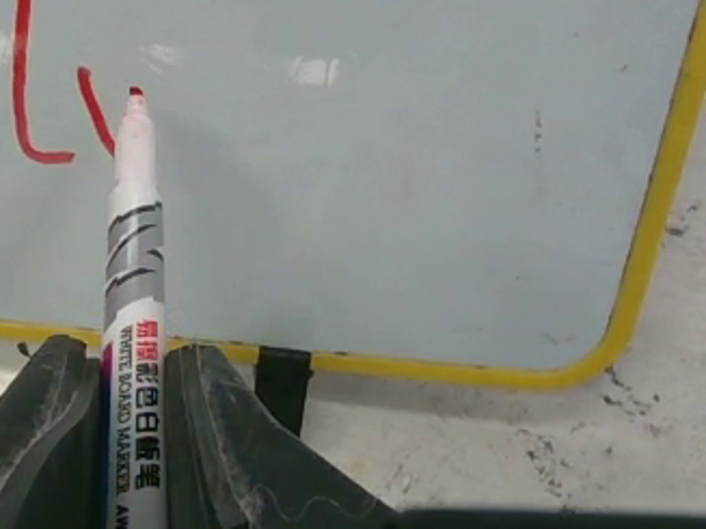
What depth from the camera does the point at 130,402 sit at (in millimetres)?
125

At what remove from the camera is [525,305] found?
0.24 meters

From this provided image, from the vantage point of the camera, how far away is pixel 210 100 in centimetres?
20.9

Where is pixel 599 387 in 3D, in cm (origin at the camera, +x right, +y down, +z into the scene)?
(6.5, 3.3, 27.5)

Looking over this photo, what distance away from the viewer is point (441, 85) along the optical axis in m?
0.21

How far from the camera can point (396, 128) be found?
0.21 metres

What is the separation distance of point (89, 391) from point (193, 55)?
0.360 ft

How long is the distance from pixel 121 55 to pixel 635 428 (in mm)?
169

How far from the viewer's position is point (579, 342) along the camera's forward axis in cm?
24.2

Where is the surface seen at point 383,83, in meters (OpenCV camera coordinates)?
(0.006, -0.039, 0.207)

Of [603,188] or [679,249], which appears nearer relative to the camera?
[603,188]

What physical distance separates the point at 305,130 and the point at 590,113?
0.06m

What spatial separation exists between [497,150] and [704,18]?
4.6 cm

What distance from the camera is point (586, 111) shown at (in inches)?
8.30

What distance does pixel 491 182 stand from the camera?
0.719ft

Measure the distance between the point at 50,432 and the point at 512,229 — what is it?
0.488 ft

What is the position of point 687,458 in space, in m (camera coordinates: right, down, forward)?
(0.085, 0.051, 0.270)

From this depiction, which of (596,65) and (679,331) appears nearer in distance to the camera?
(596,65)

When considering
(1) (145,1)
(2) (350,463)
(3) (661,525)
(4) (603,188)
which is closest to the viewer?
(3) (661,525)

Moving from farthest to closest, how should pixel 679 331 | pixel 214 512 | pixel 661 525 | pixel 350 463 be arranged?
pixel 679 331, pixel 350 463, pixel 214 512, pixel 661 525

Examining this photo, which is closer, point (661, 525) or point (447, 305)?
point (661, 525)

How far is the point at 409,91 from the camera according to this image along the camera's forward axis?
208 millimetres

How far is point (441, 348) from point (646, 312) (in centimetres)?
7.3
